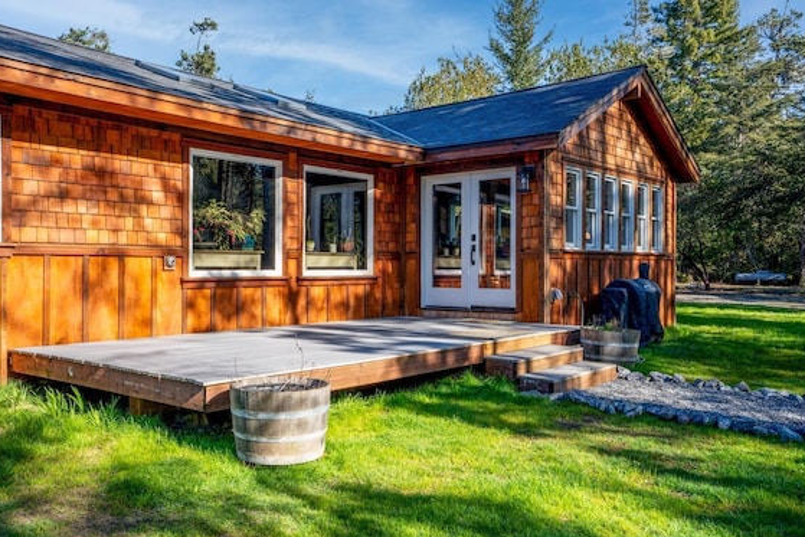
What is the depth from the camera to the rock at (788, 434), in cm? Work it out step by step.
Opposite edges: (775, 430), (804, 438)
Real size across the view: about 21.5 cm
Size in the image = sqrt((804 - 775)^2 + (438 - 430)^2) = 30 px
Focal length: about 680 px
Distance from the camera = focal length * real size / size in the image = 680 * 21.5 / 30 = 487.3 cm
